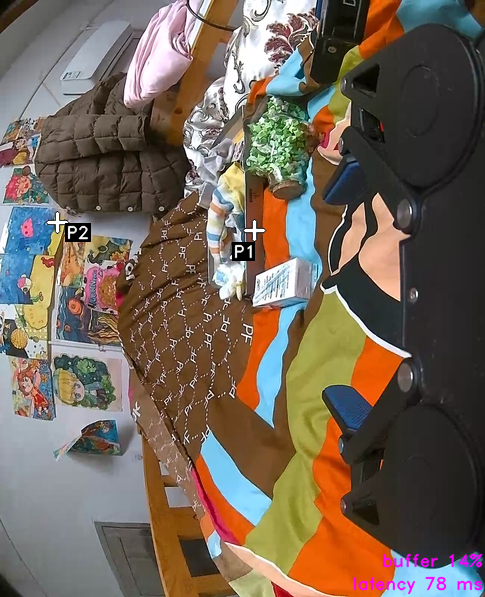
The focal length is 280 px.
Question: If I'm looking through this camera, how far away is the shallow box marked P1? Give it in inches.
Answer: The depth is 18.3 inches.

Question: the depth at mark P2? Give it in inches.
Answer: 43.9 inches.

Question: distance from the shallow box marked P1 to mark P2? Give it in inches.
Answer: I get 48.4 inches.

